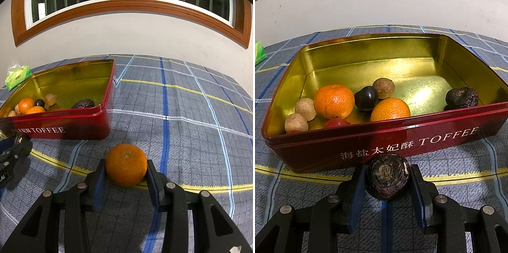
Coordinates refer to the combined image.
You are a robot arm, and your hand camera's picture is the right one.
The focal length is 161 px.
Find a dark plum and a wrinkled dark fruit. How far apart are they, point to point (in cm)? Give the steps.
Dark plum: pixel (367, 97), depth ~ 15.9 cm
Wrinkled dark fruit: pixel (461, 97), depth ~ 15.8 cm
Gap in the image plane ~ 10.1 cm
Depth gap = 15.9 - 15.8 = 0.1 cm
Straight-line distance = sqrt(gap in the image plane**2 + depth gap**2) = sqrt(10.1**2 + 0.1**2) = 10.1 cm
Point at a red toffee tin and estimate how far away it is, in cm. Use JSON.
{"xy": [438, 139], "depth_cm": 12.7}
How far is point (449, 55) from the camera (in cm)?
23.5
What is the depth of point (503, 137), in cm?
15.3
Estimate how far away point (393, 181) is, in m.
0.104
